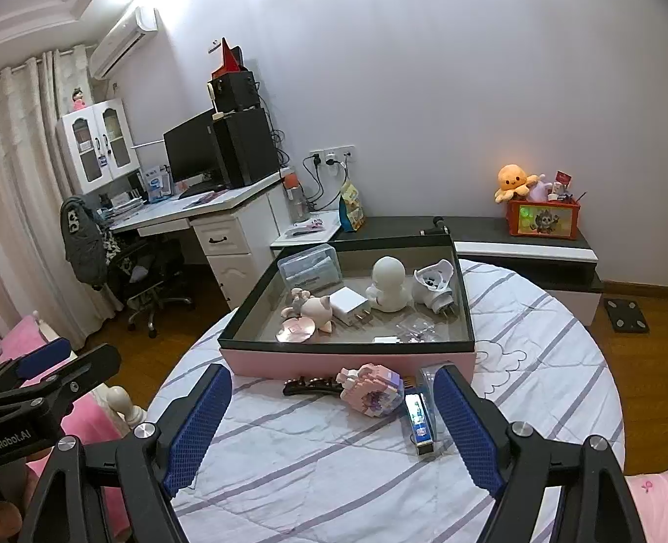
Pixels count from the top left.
[INFO] distance camera to the white round-headed figurine at (388, 284): 37 cm.
[INFO] the pink pig figurine at (312, 307) distance from viewpoint: 38 cm.
[INFO] lens-to-blue insert at (418, 417) distance: 24 cm.
[INFO] camera range to the round rose-gold compact at (296, 332): 32 cm.
[INFO] the white desk at (219, 212) distance to camera: 125 cm.
[INFO] distance camera to the round worktop at (336, 493): 20 cm.
[INFO] the low dark cabinet at (484, 230) camera depth: 121 cm.
[INFO] the spot at (496, 264) camera distance: 106 cm.
